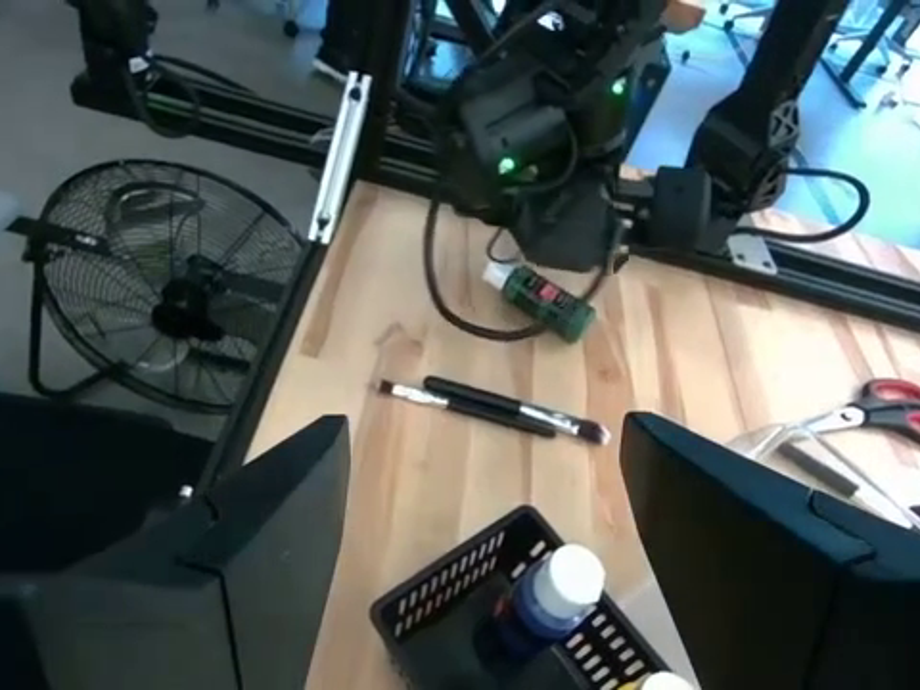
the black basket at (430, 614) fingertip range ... 27 centimeters.
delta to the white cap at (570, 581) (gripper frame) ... 5 centimeters right, 14 centimeters down, 13 centimeters forward.
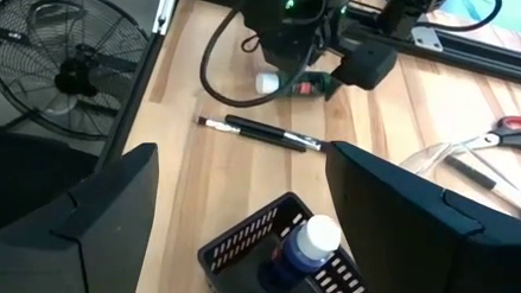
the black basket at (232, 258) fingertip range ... 27 centimeters.
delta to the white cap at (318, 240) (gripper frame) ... 6 centimeters right, 14 centimeters down, 13 centimeters forward.
